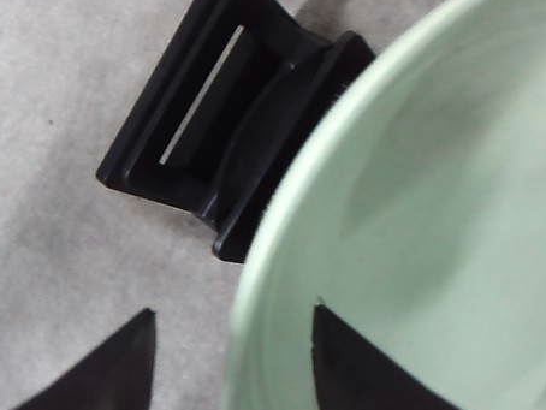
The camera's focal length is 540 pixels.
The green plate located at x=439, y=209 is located 2.8in from the end effector's fingertips.
